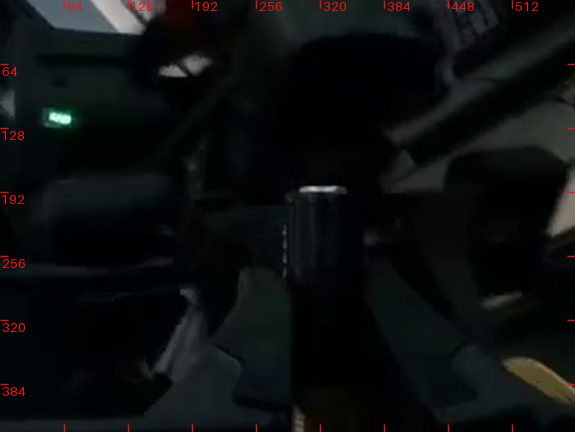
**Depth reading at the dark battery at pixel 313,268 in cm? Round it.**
Estimated at 9 cm.

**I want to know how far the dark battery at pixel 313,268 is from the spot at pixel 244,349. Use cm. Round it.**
It comes to 2 cm.

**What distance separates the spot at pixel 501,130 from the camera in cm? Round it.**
76 cm from the camera.

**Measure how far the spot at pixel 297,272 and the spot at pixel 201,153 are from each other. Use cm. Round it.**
About 14 cm apart.

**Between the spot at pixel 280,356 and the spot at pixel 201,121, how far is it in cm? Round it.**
Straight line: 17 cm.

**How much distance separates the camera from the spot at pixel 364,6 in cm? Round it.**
18 cm or so.

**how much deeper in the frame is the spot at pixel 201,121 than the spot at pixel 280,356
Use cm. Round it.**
16 cm.

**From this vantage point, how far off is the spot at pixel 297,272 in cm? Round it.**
Estimated at 9 cm.

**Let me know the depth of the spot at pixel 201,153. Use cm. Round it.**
It's 22 cm away.

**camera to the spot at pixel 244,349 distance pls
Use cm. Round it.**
It's roughly 7 cm from the lens.

